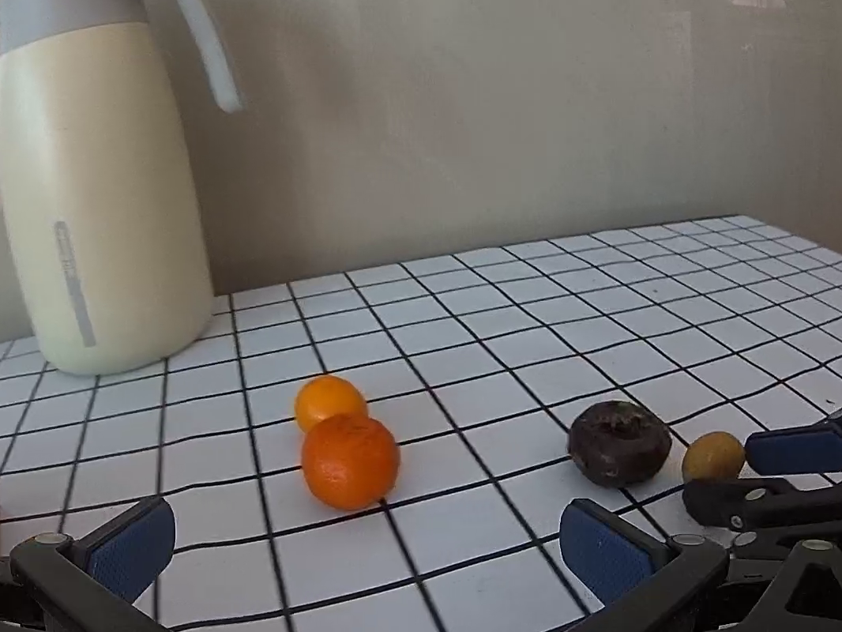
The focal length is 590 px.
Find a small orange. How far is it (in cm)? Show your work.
Pixel: (323, 398)
Edges: (294, 409), (358, 391)
Size in pixels = √((358 - 294)² + (409 - 391)²) = 66 px
Physical size ≈ 3.1 cm
Distance from the camera = focal length · physical size / size in pixels = 590 · 3.1 / 66 = 27.7 cm
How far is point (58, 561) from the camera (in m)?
0.08
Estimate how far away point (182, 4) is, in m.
0.30
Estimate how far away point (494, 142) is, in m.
0.51
